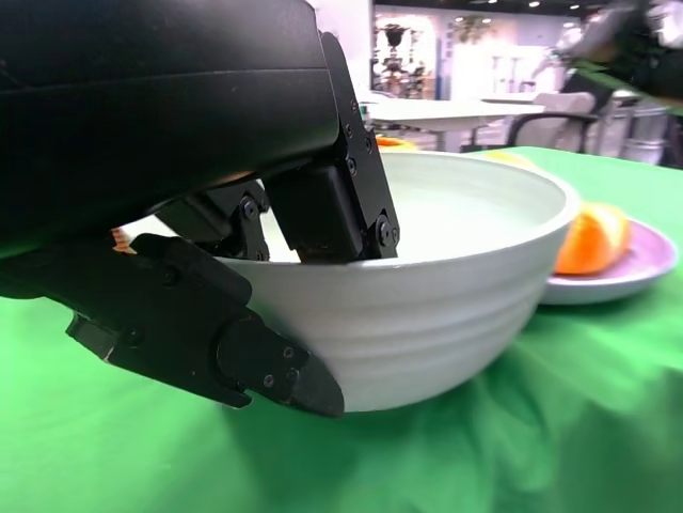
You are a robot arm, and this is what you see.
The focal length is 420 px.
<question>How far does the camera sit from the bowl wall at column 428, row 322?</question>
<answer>Approx. 0.139m</answer>
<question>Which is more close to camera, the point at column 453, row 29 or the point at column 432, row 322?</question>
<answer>The point at column 432, row 322</answer>
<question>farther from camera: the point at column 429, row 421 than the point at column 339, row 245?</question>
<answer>Yes</answer>
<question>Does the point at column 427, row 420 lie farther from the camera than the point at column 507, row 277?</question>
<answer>Yes</answer>
